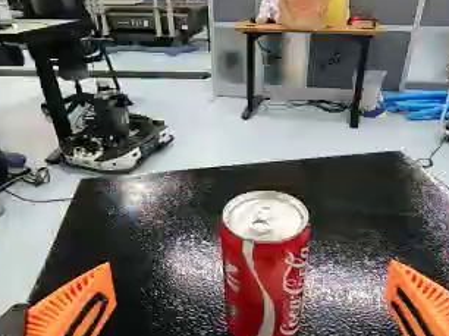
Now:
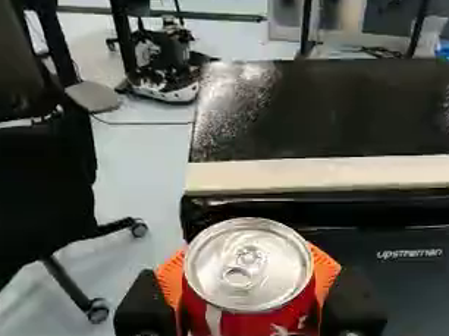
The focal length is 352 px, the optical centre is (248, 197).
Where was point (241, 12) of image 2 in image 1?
[187, 70]
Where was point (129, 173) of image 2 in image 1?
hidden
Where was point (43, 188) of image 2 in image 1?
out of view
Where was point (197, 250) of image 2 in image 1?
moved
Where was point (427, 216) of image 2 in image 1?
out of view
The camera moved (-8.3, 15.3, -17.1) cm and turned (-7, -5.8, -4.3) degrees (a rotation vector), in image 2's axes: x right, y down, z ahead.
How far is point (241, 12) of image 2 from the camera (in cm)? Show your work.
Match in image 1: (187, 70)
Lens distortion: small
Corrected for the turn = (187, 70) rotated by (7, 5.8, 4.3) degrees = (233, 18)
Disparity in x = 233 - 241 = -8 px, too small to triangulate
Depth ≈ 432.7 cm
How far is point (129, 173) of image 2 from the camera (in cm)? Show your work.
Match in image 1: hidden, so can't triangulate
Depth ≈ 171.5 cm
